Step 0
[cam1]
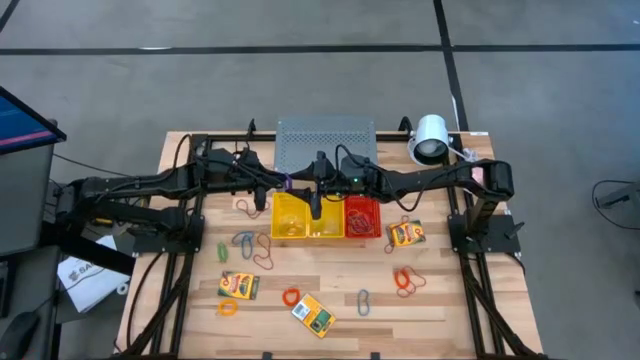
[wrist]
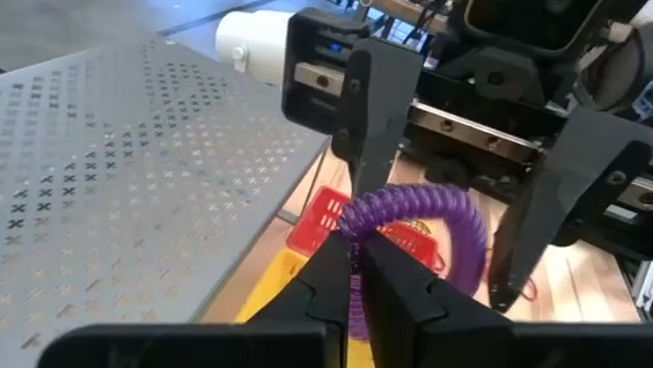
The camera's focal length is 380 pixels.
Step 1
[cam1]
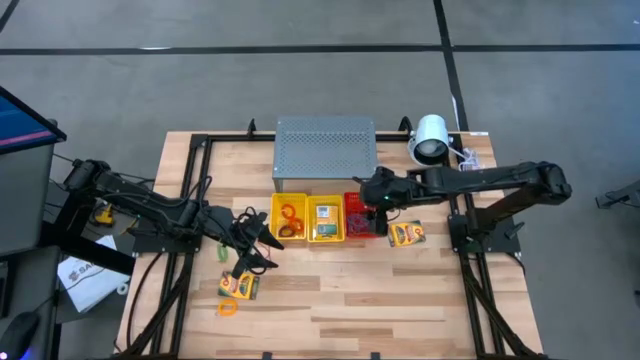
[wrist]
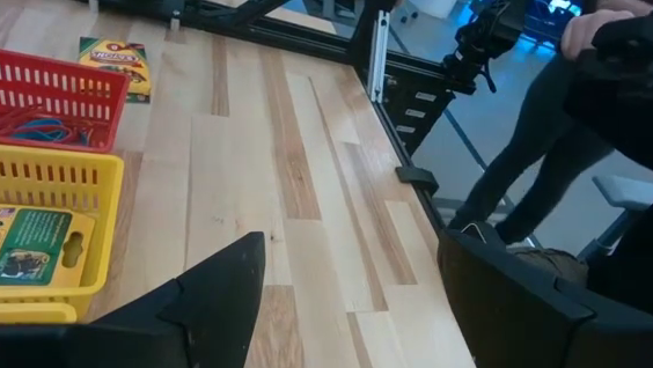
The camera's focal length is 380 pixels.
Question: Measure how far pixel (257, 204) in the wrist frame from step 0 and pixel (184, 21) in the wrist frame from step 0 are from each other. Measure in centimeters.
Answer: 309.3 centimeters.

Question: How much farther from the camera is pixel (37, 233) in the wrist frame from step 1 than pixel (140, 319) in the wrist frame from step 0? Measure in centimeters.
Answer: 8.7 centimeters.

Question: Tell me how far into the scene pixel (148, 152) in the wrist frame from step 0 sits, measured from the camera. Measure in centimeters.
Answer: 26.0 centimeters.

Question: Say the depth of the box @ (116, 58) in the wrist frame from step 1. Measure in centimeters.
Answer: 44.1 centimeters.

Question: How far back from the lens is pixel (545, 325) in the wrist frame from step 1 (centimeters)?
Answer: 6.4 centimeters.

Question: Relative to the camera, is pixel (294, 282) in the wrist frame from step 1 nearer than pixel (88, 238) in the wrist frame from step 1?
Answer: Nope.

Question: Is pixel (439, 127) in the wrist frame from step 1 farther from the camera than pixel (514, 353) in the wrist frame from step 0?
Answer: Yep.

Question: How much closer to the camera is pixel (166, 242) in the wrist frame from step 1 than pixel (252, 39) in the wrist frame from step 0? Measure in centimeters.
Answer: 22.2 centimeters.

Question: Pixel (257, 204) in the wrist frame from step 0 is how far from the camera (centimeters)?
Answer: 25.7 centimeters.

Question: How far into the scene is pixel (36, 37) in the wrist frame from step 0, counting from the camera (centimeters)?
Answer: 209.9 centimeters.

